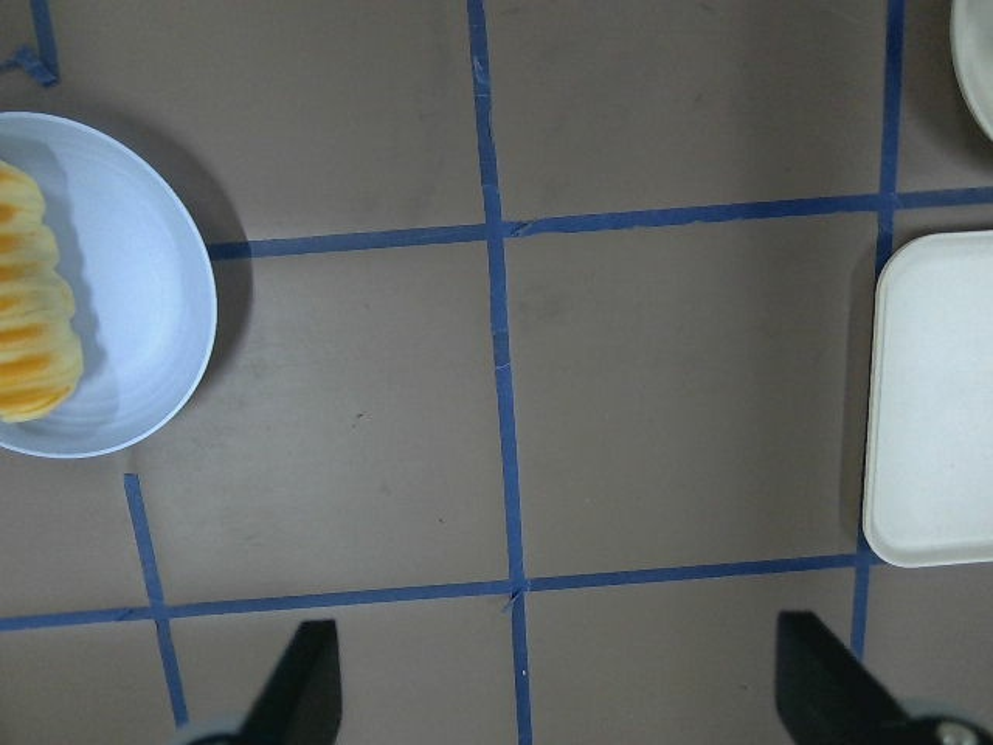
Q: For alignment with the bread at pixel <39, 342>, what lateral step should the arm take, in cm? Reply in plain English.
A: Lining my fingers up with the bread at pixel <39, 342> takes a sideways move of 27cm to the left.
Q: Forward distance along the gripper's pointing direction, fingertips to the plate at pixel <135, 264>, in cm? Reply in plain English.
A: Ignoring sideways offset, the plate at pixel <135, 264> is ahead of the fingertips along the gripper's axis by 28cm.
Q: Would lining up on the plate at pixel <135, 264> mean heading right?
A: nope
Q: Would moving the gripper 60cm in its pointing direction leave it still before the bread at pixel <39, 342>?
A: nope
